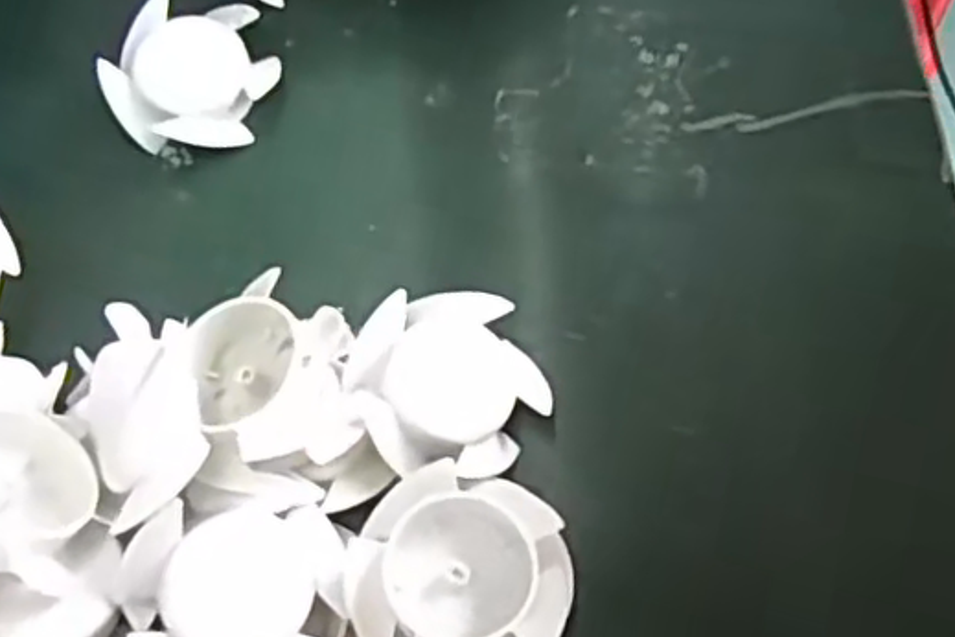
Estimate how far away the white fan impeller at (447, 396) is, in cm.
22.1
